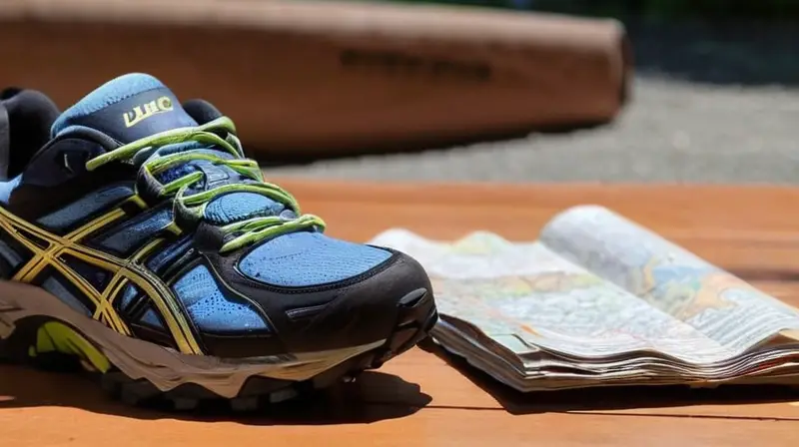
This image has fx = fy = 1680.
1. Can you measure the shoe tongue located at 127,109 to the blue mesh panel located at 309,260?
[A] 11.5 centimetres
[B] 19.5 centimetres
[A]
